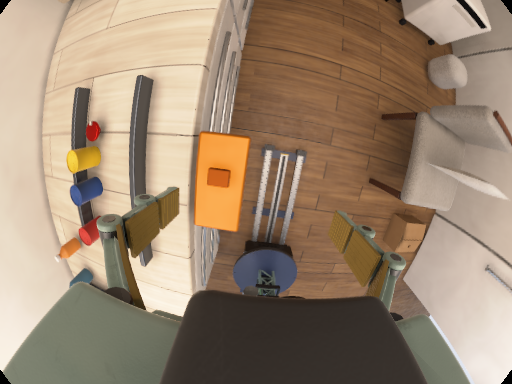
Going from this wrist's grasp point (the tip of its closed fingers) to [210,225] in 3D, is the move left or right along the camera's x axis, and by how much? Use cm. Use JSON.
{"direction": "left", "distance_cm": 11.6}

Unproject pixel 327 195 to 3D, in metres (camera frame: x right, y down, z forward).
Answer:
(0.560, 0.027, 1.399)

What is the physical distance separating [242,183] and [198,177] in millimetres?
105

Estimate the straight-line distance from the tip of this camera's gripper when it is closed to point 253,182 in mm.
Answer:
1173

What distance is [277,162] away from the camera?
1327 millimetres

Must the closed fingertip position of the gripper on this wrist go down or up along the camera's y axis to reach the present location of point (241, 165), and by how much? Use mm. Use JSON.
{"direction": "up", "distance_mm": 82}

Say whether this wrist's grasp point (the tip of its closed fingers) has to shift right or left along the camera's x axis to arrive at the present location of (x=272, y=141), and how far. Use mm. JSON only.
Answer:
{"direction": "right", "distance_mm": 115}

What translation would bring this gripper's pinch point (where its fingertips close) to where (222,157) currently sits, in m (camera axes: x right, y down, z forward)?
(-0.075, -0.100, 0.206)

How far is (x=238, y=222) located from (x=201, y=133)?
23.1 centimetres

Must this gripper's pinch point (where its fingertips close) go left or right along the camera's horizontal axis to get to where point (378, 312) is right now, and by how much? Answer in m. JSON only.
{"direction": "right", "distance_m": 0.018}

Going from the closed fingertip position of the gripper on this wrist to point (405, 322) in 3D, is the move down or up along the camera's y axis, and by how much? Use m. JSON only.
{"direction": "down", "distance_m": 0.018}

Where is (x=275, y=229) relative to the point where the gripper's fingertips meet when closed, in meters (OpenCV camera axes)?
(0.157, 0.280, 1.285)

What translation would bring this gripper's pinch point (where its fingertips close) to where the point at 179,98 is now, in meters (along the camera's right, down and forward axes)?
(-0.187, -0.250, 0.187)

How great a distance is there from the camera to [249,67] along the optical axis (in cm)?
111.9

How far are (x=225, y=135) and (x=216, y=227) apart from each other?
227 millimetres

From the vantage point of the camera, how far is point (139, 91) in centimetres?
33.4

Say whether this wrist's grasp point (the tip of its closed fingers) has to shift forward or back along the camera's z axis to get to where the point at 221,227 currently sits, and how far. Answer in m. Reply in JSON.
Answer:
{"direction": "forward", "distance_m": 0.259}

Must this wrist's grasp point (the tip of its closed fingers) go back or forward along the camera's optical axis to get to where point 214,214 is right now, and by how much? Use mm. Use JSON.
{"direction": "forward", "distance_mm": 248}

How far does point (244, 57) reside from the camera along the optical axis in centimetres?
109.4

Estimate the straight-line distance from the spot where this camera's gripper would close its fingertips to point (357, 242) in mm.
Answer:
109
